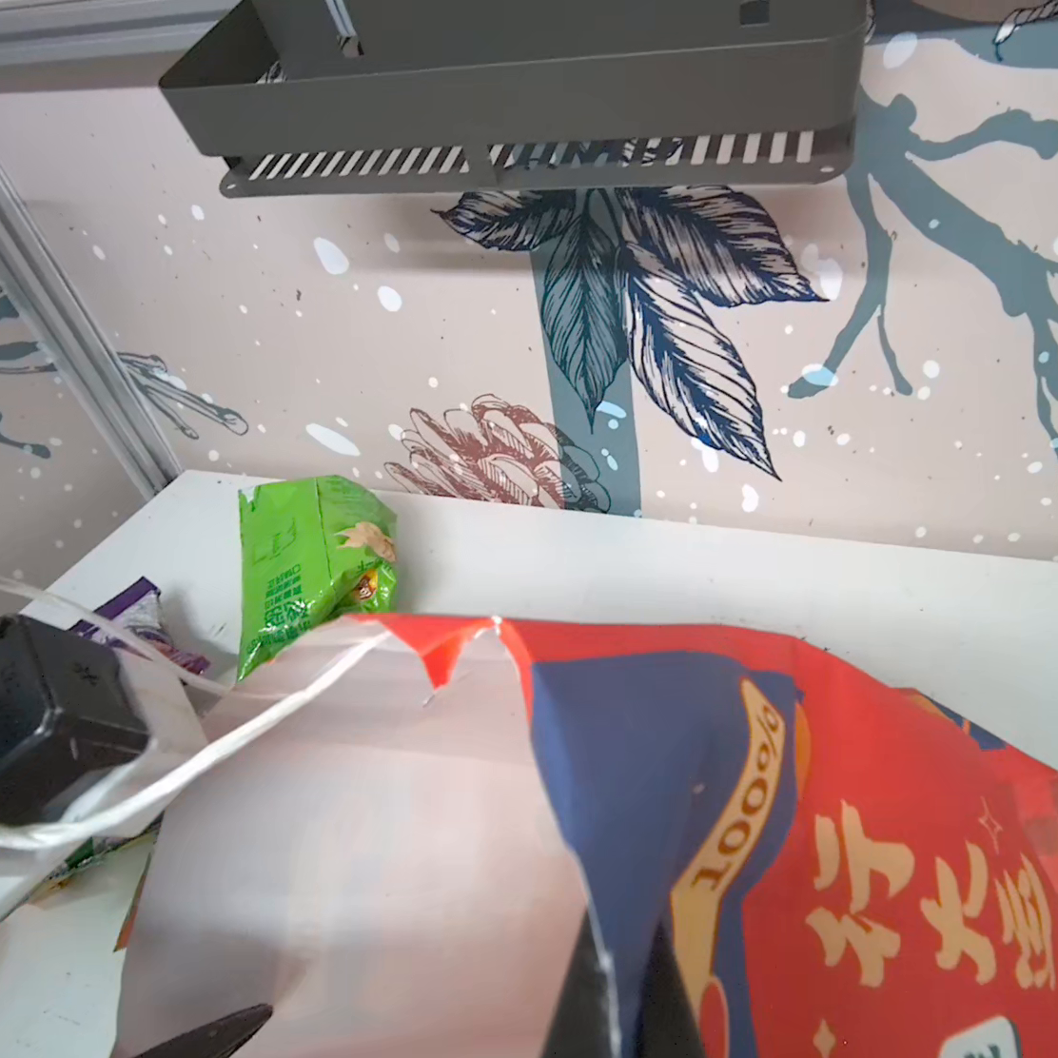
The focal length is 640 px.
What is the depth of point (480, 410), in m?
0.67
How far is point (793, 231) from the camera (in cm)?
49.0
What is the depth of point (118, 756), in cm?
13.9
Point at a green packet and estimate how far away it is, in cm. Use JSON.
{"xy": [317, 529], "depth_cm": 56.0}
